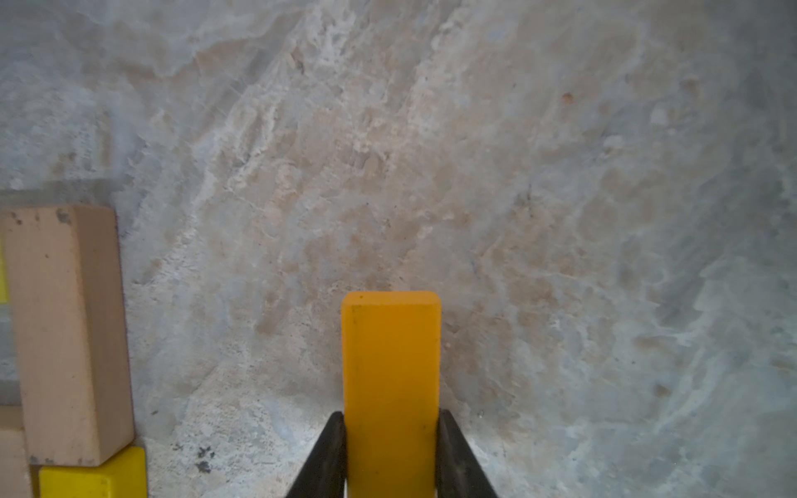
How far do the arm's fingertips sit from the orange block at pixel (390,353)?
That's about 1.2 in.
